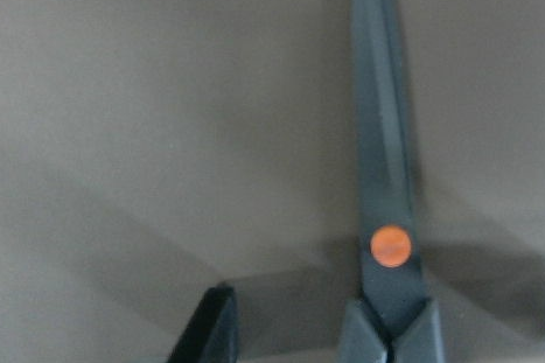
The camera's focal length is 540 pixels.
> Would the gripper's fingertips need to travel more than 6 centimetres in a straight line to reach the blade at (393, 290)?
nope
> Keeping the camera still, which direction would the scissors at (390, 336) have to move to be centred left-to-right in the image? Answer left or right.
left
